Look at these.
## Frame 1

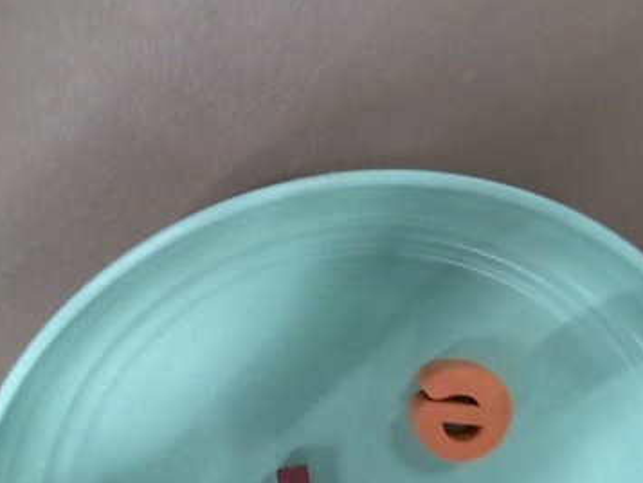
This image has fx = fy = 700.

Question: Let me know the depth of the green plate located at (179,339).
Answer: 0.166m

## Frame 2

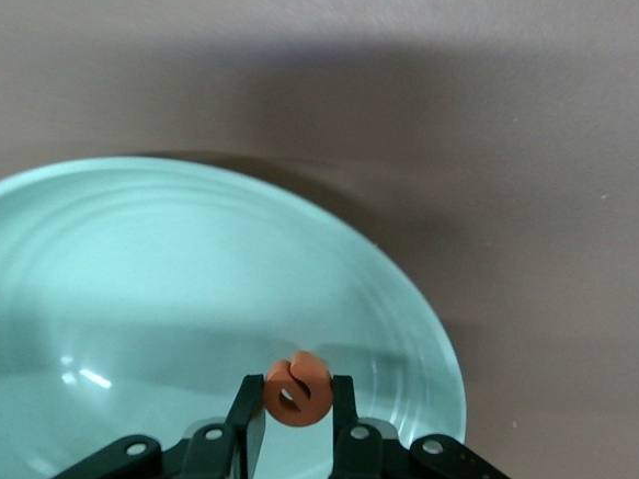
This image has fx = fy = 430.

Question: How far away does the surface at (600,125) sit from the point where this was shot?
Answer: 0.128m

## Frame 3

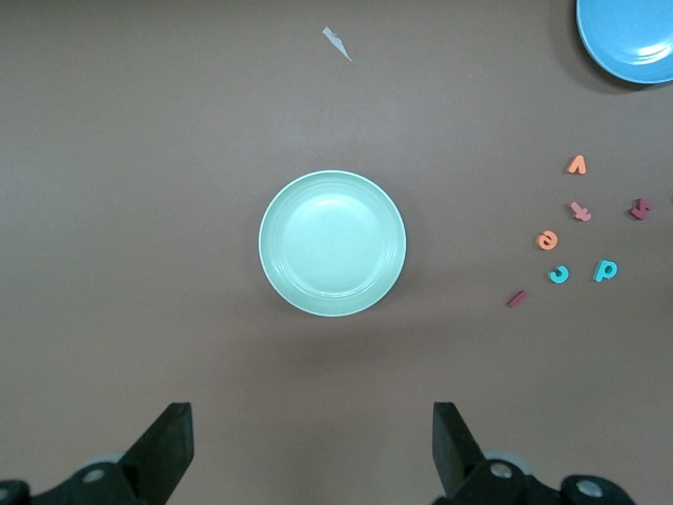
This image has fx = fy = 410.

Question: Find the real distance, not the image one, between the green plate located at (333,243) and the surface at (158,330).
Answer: 0.289m

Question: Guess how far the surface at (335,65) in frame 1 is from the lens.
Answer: 0.171m

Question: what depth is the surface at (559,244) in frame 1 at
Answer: 0.159m

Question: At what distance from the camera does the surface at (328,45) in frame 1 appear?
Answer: 0.170m

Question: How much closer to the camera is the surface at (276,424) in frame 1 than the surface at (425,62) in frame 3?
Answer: 0.361m

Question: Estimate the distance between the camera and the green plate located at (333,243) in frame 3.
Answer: 0.567m

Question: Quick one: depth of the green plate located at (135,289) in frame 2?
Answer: 0.155m

